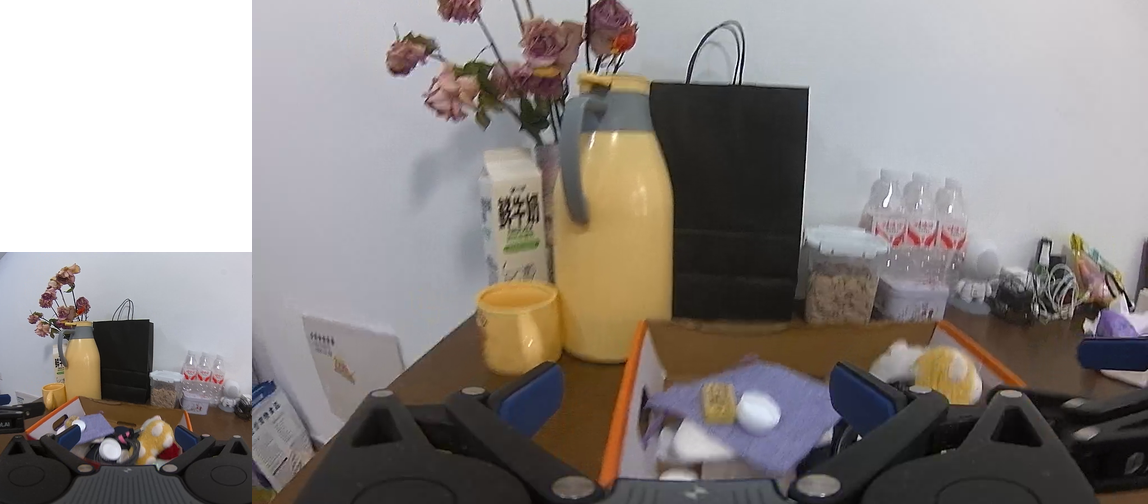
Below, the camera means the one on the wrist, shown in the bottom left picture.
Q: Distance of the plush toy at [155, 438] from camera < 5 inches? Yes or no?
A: No
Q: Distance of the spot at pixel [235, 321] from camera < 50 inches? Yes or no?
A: Yes
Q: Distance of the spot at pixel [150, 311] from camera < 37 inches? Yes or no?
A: Yes
